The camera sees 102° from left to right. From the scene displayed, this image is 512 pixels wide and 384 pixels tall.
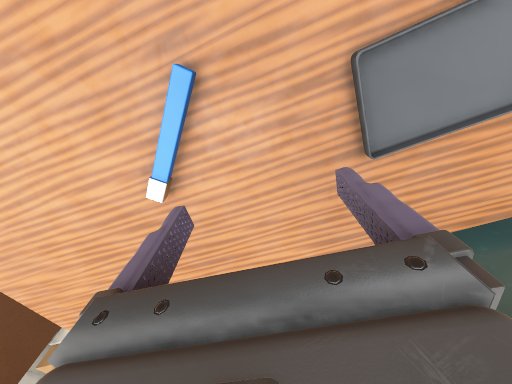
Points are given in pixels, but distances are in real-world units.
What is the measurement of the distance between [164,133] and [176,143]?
19 mm

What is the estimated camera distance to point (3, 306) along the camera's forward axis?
175.8cm

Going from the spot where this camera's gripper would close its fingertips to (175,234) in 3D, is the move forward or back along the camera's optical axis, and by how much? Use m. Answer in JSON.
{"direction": "back", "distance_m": 0.019}

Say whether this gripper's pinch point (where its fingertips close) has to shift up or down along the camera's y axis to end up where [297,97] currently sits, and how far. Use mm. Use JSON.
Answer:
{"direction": "up", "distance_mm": 131}

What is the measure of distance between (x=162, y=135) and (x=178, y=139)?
21 millimetres

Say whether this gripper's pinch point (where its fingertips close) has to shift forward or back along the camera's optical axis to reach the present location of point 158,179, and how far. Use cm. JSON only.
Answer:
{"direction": "forward", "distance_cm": 16.3}

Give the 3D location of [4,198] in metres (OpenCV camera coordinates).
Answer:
(-0.439, 0.011, 0.360)

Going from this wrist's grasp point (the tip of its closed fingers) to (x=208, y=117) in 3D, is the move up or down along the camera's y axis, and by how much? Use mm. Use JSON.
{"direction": "up", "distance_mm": 109}

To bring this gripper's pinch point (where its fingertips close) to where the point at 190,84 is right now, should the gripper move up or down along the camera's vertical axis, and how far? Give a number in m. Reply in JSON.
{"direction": "up", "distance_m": 0.136}

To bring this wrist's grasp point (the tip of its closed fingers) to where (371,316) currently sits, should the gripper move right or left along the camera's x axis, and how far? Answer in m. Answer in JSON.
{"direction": "right", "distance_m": 0.023}

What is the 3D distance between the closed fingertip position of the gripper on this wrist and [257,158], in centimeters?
17.5

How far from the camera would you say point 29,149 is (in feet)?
1.028

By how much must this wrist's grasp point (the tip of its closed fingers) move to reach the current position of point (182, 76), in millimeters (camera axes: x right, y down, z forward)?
(-90, -142, 92)

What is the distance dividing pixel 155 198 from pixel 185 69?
0.633ft

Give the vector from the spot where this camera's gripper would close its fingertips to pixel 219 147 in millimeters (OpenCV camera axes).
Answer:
(-57, -72, 157)

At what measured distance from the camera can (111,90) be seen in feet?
0.888

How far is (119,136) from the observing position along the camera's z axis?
30.2 cm

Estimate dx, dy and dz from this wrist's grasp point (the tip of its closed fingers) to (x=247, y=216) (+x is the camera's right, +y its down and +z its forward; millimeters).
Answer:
(-18, 39, 223)

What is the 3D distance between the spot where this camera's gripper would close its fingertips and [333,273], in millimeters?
100

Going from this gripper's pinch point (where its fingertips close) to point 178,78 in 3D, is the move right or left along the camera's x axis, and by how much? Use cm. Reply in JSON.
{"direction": "left", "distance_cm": 9.5}
